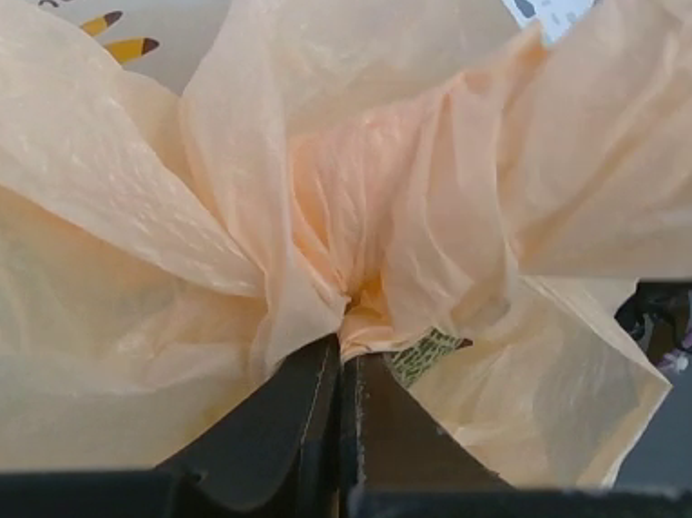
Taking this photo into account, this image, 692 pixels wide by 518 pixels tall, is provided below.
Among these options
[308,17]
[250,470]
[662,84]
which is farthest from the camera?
[308,17]

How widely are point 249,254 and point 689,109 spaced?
7.8 cm

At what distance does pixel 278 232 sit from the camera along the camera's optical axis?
0.407ft

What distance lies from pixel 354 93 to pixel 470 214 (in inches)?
1.39

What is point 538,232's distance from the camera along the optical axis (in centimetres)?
12.4

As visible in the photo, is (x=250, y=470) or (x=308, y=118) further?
(x=308, y=118)

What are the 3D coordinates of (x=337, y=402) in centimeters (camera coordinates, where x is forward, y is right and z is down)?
(10.2, -0.1, 2.0)

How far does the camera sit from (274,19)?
0.126 m

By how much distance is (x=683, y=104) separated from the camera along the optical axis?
0.360 ft

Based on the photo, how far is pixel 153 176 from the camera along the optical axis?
0.434 ft

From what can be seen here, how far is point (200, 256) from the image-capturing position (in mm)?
130

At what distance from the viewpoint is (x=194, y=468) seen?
7.8cm

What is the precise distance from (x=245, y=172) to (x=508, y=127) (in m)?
0.048

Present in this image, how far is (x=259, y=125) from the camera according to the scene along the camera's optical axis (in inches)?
4.96

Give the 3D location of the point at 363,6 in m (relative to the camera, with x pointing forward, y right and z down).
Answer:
(0.138, 0.003, -0.050)

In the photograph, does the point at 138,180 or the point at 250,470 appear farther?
the point at 138,180

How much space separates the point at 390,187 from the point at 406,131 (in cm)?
1.1
